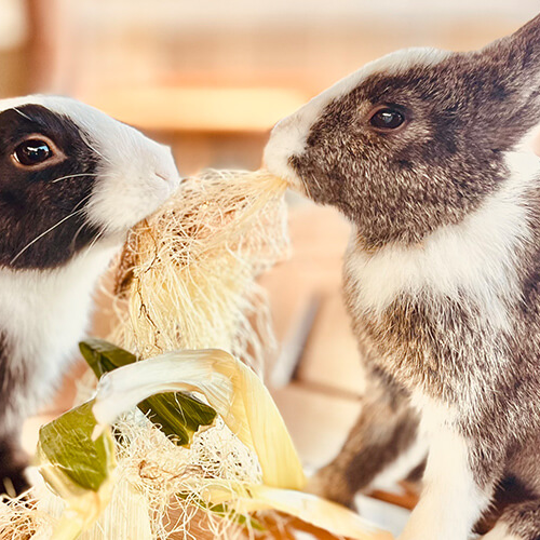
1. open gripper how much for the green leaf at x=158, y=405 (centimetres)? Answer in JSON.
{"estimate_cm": 2.8}
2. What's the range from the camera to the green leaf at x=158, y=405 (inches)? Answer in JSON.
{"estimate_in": 15.7}
